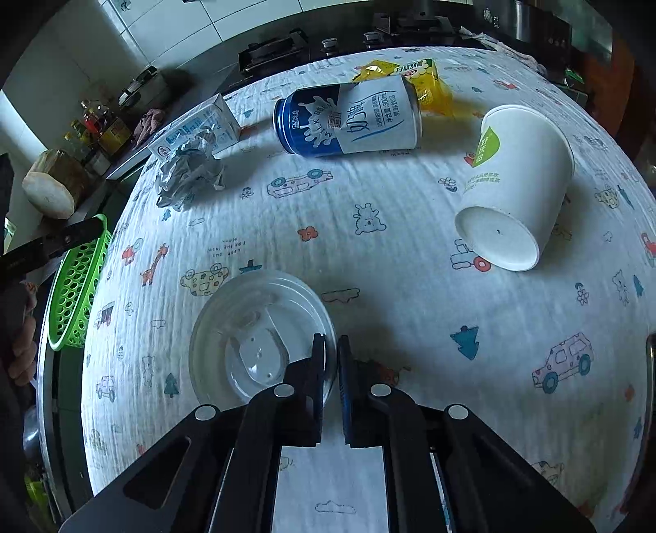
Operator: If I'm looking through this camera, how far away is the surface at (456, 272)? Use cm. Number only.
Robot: 13.1
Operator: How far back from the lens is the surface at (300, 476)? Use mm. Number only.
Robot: 106
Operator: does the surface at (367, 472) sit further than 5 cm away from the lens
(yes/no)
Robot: yes
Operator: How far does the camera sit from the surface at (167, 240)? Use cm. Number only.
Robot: 21.7
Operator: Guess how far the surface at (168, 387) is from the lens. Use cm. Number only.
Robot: 14.9
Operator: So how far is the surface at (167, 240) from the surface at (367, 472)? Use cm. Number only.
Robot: 25.6
